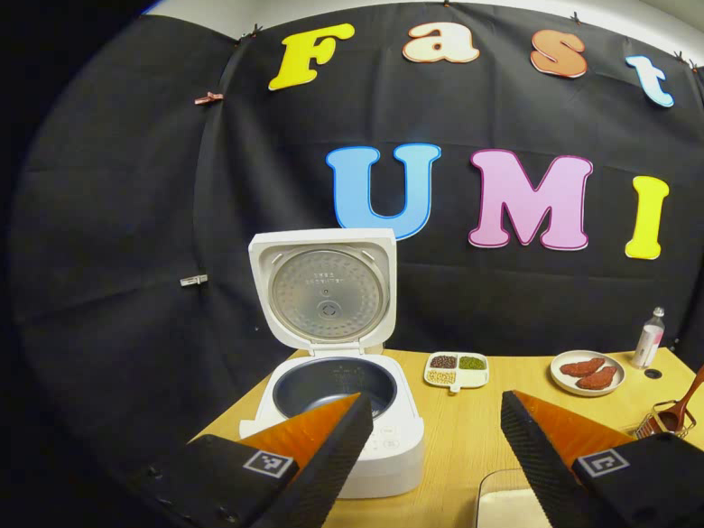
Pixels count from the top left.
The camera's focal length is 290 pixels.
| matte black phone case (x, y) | not in view |
| white rice cooker (x, y) | [389, 468] |
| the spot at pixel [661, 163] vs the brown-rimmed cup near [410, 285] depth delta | not in the image |
